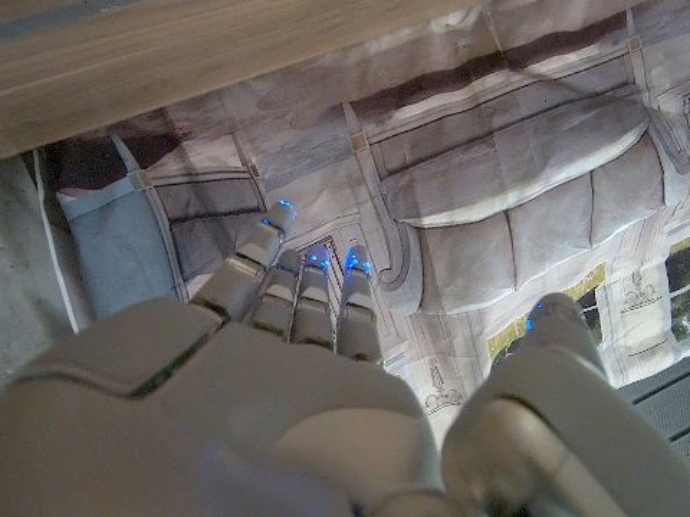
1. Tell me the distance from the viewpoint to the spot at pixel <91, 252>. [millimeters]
about 474 millimeters
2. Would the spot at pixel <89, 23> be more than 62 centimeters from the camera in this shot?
no
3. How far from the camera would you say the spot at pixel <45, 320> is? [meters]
about 0.475 meters
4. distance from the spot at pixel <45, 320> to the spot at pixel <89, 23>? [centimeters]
about 41.5 centimeters
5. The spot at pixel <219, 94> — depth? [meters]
about 0.508 meters
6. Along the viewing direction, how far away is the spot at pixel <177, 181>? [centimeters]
about 51.1 centimeters
